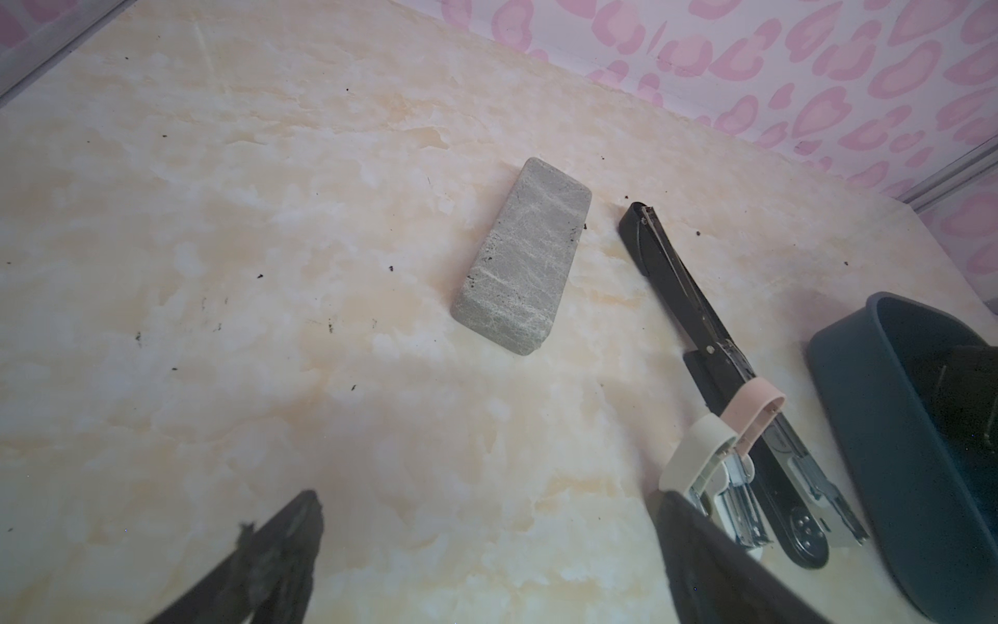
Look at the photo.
Prompt: I want to add a text label beside the black stapler on its side away from the gripper. Should it go to the left or right of the black stapler?
(A) left
(B) right
Response: B

Prompt: Which way, right or left in the image, would the grey speckled block at (521, 258) be shoved if the black stapler were pushed straight into it?
(A) left
(B) right
Response: A

